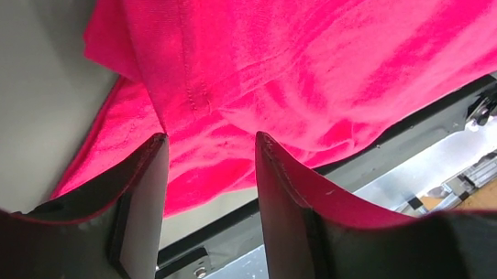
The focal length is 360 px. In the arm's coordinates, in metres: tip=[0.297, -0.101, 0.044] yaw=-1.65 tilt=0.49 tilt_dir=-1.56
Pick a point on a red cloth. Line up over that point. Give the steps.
Red cloth: pixel (295, 12)
Going straight down, the gripper lands at: (178, 91)
Offset right in the picture: about 0.054 m
Offset up in the picture: about 0.032 m
Picture right, in the arm's axes = (cos(yaw), sin(yaw)) = (cos(-1.65), sin(-1.65)) = (-0.079, -0.997)
Picture up, in the arm's axes = (-sin(yaw), cos(yaw)) = (0.997, -0.079)
Move = offset right * picture right + offset up * picture up = 0.054 * (-0.079, -0.997) + 0.032 * (0.997, -0.079) = (0.028, -0.056) m
Target = tip + move = (0.297, -0.101) + (0.028, -0.056) = (0.325, -0.157) m
Length of the move = sqrt(0.028^2 + (-0.056)^2) = 0.063 m
Lined up already (within 0.02 m)? 0.063 >= 0.02, so no
